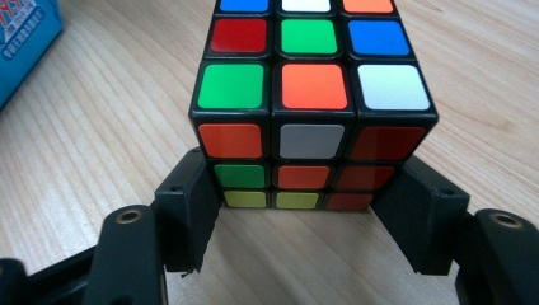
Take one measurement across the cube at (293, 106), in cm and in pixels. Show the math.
True size ~ 4.9 cm
Opposite edges: (191, 106), (434, 106)
Size in the image = 434 - 191 = 243 px
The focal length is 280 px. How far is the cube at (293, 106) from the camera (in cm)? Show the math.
Distance from the camera = focal length * true size / size in the image = 280 * 4.9 / 243 = 5.6 cm
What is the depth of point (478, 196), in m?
0.112
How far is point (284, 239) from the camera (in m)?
0.103
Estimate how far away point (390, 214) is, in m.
0.080
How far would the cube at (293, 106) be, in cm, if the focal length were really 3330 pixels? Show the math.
Distance from the camera = focal length * true size / size in the image = 3330 * 4.9 / 243 = 67.1 cm
